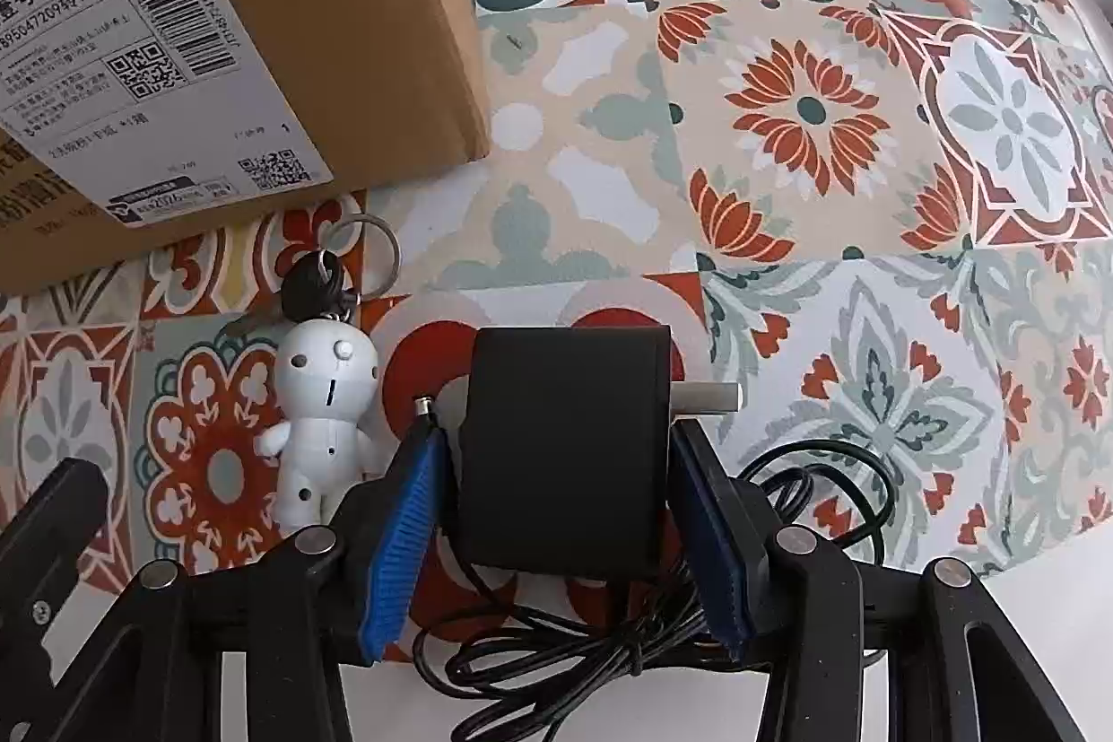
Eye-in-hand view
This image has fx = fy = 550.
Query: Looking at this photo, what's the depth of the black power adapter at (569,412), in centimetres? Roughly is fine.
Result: That's 10 cm.
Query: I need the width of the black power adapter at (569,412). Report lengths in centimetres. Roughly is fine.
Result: My estimate is 4 cm.
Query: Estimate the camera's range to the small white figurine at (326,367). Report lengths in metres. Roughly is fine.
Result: That's 0.12 m.
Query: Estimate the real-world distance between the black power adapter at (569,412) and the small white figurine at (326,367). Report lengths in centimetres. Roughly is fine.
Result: Roughly 6 cm in a straight line.
